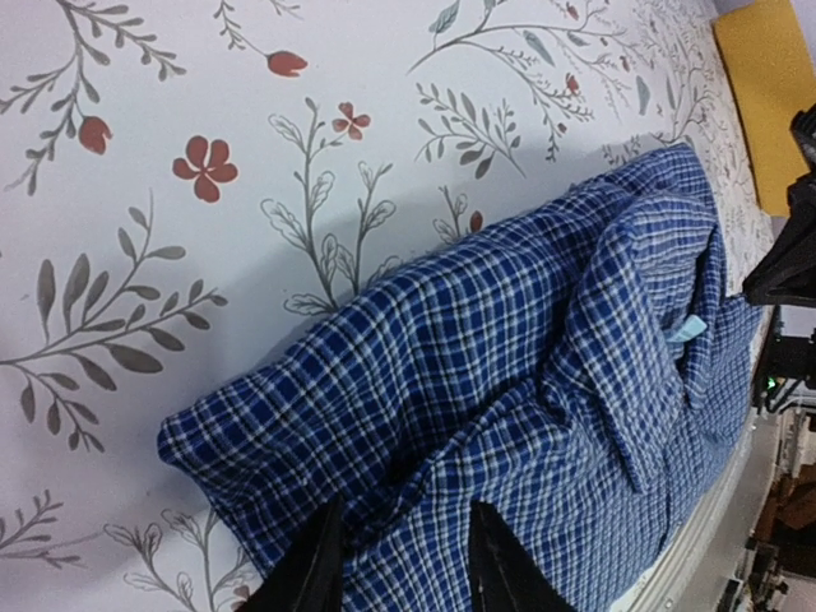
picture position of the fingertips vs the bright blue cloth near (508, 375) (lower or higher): lower
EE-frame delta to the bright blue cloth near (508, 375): right by 3.0 centimeters; up by 1.3 centimeters; forward by 4.1 centimeters
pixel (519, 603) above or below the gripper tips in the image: below
